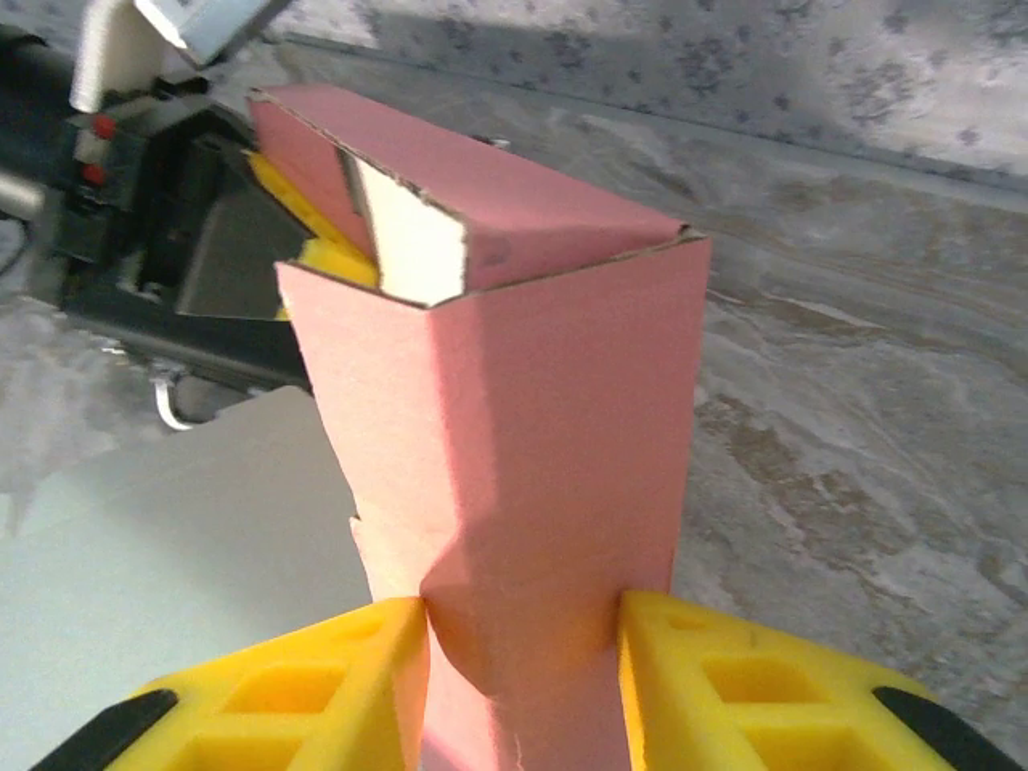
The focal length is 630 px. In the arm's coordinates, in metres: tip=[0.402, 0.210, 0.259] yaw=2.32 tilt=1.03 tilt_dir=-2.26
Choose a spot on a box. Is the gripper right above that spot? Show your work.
Box: at (514, 418)
Where the gripper would land: (523, 623)
Gap right in the image ≈ 0.009 m
Gap up in the image ≈ 0.012 m
Image right, in the arm's axes = (cos(yaw), sin(yaw)) = (cos(2.32), sin(2.32)) = (-0.681, 0.732)
Image up, in the arm's axes = (-sin(yaw), cos(yaw)) = (-0.732, -0.681)
Move = gap right × image right + gap up × image up = 0.009 × (-0.681, 0.732) + 0.012 × (-0.732, -0.681) = (-0.015, -0.002) m
New position = tip + move = (0.402, 0.210) + (-0.015, -0.002) = (0.387, 0.208) m
Length of the move = √((-0.015)² + (-0.002)²) = 0.015 m
Lined up (within 0.02 m)? 0.015 < 0.02, so yes
